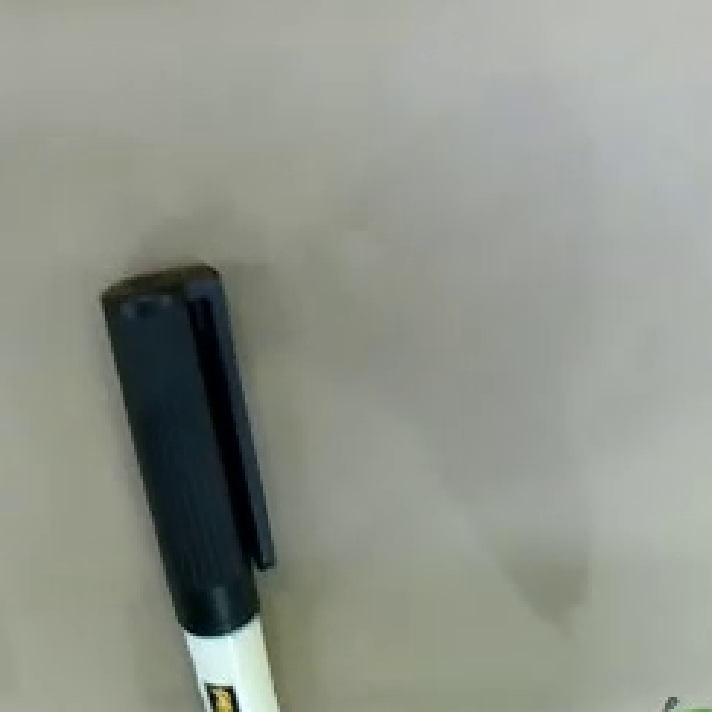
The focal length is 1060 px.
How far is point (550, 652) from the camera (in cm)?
16.3
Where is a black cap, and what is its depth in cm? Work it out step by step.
Position in the image: (167, 316)
Endpoints: (137, 464), (249, 441)
Size in the image = √((249 - 137)² + (464 - 441)²) = 114 px
True size ≈ 1.5 cm
Depth = focal length · true size / size in the image = 1060 · 1.5 / 114 = 13.9 cm
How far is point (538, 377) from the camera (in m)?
0.14
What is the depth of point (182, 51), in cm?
12.6
